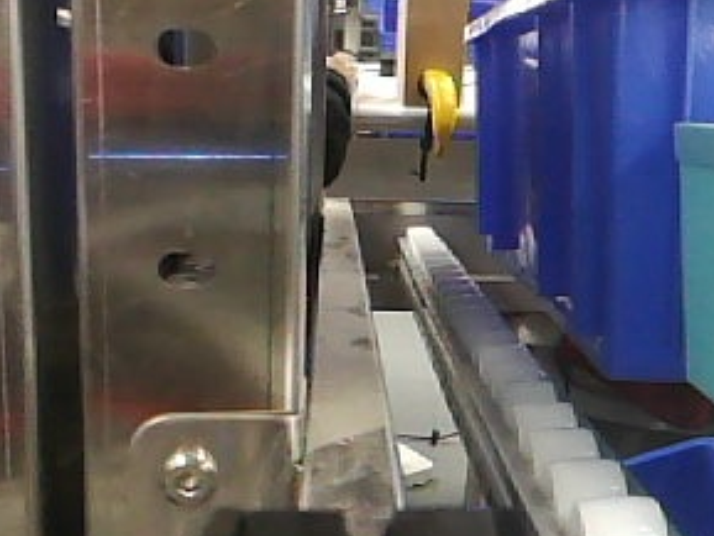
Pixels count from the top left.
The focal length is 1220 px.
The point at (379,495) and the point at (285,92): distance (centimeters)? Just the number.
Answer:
8.7
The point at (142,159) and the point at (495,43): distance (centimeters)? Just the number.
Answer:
59.8
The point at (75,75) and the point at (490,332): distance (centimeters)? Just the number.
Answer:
45.3
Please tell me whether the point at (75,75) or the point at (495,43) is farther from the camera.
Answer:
point at (495,43)
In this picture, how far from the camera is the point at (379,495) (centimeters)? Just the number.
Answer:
25.8
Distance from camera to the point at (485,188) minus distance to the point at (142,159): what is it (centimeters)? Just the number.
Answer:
65.4
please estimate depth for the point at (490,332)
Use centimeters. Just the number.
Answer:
67.4
